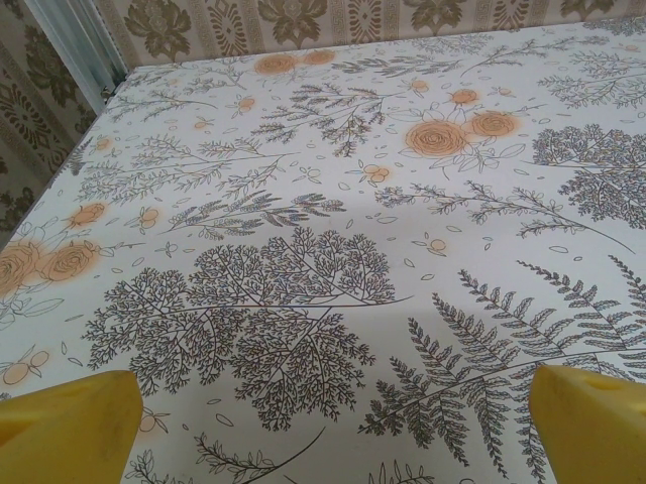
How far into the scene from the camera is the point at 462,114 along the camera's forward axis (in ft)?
0.914

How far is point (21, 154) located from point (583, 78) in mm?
465

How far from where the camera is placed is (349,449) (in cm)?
14.9

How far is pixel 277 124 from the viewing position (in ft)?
0.978

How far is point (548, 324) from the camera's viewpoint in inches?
6.74

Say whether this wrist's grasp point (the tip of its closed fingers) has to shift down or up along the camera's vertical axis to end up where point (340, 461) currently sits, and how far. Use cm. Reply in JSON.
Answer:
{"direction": "down", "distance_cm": 4.8}

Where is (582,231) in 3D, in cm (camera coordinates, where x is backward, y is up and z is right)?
(-20.1, 0.6, 13.2)

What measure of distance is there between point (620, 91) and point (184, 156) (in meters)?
0.315

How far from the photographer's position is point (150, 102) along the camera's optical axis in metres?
0.346

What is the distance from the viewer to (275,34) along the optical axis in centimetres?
40.3

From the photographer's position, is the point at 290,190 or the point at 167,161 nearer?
the point at 290,190

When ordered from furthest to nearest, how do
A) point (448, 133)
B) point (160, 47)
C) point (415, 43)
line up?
point (160, 47)
point (415, 43)
point (448, 133)

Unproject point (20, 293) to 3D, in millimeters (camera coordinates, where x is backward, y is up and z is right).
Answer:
(-220, -29, -173)

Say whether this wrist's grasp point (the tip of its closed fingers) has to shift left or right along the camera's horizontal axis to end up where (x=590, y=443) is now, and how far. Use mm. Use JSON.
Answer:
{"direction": "right", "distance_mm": 48}

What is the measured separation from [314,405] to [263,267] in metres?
0.079

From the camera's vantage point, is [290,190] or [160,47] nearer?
[290,190]

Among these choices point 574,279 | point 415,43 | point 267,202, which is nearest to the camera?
point 574,279

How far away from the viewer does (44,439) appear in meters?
0.065

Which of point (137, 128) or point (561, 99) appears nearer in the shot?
point (561, 99)

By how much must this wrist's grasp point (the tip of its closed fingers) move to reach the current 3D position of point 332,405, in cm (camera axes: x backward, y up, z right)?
(-6.6, -3.2, 0.1)

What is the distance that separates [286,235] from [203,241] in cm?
4.9

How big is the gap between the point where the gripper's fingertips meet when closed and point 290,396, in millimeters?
79

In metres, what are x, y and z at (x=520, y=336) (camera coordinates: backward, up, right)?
(-0.169, -0.041, 0.084)

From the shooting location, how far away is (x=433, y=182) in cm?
23.8

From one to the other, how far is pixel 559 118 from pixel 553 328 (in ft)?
0.537

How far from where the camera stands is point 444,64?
0.327 meters

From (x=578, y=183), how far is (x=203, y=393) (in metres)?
0.228
